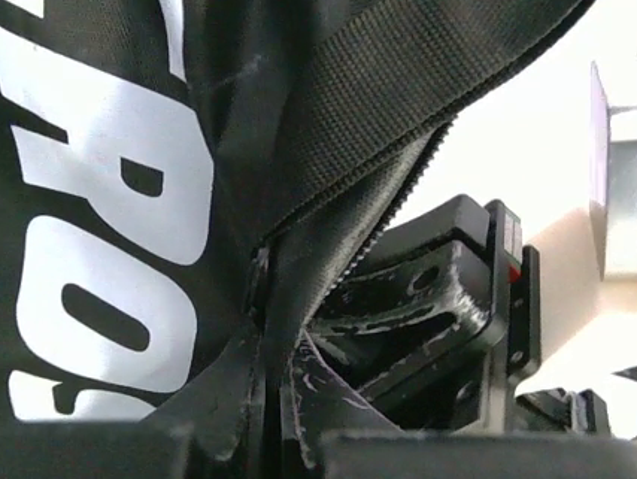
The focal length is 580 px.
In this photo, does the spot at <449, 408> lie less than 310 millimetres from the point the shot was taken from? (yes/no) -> Yes
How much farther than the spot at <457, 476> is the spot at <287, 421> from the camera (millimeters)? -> 47 millimetres
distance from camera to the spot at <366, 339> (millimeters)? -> 138 millimetres
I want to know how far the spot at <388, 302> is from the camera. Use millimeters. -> 136 millimetres
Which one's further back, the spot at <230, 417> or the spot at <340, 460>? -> The spot at <230, 417>
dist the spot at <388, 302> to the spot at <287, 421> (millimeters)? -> 61 millimetres
